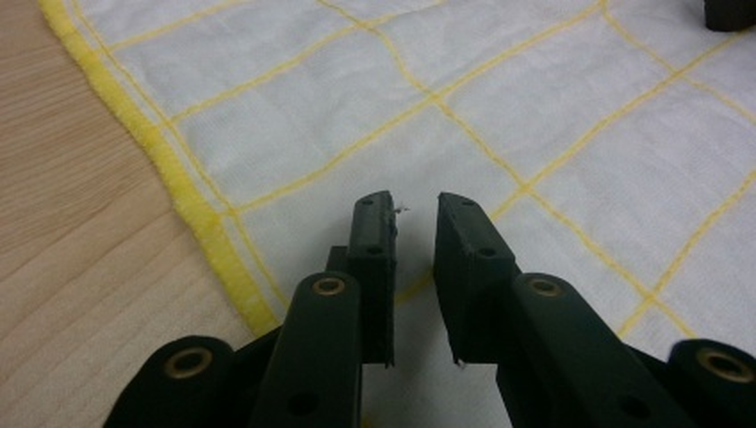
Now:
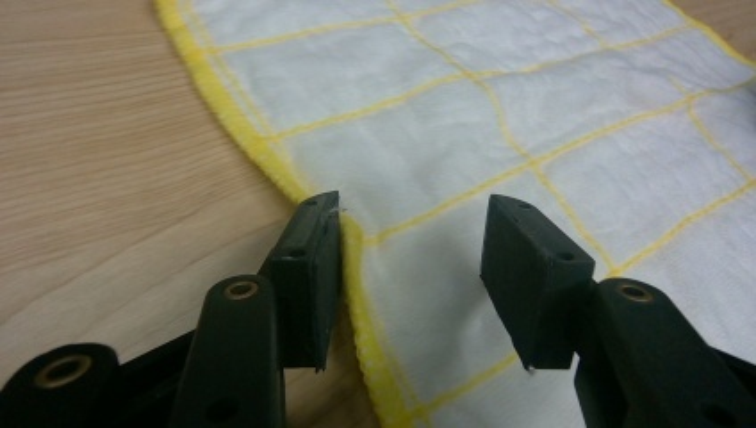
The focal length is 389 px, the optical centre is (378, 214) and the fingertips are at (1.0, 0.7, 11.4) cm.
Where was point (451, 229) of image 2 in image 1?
[347, 178]
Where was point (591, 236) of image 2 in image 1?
[498, 157]
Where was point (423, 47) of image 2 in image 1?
[318, 6]
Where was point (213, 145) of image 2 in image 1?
[119, 141]
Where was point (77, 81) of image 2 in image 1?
out of view
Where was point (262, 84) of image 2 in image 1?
[156, 73]
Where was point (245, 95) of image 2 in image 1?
[139, 87]
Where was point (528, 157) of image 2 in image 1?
[430, 92]
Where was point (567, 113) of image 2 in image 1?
[471, 40]
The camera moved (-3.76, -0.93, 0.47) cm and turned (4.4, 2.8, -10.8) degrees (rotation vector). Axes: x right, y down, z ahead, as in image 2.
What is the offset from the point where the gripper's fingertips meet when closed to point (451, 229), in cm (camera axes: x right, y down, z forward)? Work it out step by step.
Same point in image 1: (347, 178)
Lens distortion: small
With the camera's turn undone = (347, 178) rotated by (-4.4, -2.8, 10.8) degrees = (333, 201)
Disparity in x = 333 - 451 = -118 px
Pixels from centre = 333 - 378 = -45 px
Depth = (focal length * move right - pixels from centre * move ahead) / disparity = (389 * (-3.76) - (-45) * 0.47) / (-118) = (-1462.64 - (-21.15)) / (-118) = -1441.49 / (-118) = 12.2 cm
Right of the camera = (x - centre x) * depth / focal length = (451 - 378) * 12.2 / 389 = 2.3 cm
Down from the camera = (y - centre y) * depth / focal length = (229 - 214) * 12.2 / 389 = 0.5 cm
From the fingertips = (right, down, depth) - fingertips = (2.3, 0.5, 12.2) - (1.0, 0.7, 11.4) = (1.3, -0.2, 0.8) cm
Would closing now pinch that exact spot? maybe
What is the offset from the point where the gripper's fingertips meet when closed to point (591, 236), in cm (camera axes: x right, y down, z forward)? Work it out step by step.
Same point in image 1: (498, 157)
Lens distortion: small
With the camera's turn undone = (498, 157) rotated by (-4.4, -2.8, 10.8) degrees = (482, 209)
Disparity in x = 482 - 591 = -109 px
Pixels from centre = 482 - 378 = 104 px
Depth = (focal length * move right - pixels from centre * move ahead) / disparity = (389 * (-3.76) - 104 * 0.47) / (-109) = (-1462.64 - 48.88) / (-109) = -1511.52 / (-109) = 13.9 cm
Right of the camera = (x - centre x) * depth / focal length = (591 - 378) * 13.9 / 389 = 7.6 cm
Down from the camera = (y - centre y) * depth / focal length = (236 - 214) * 13.9 / 389 = 0.8 cm
From the fingertips = (right, down, depth) - fingertips = (7.6, 0.8, 13.9) - (1.0, 0.7, 11.4) = (6.6, 0.1, 2.5) cm
Would closing now pinch that exact spot? no
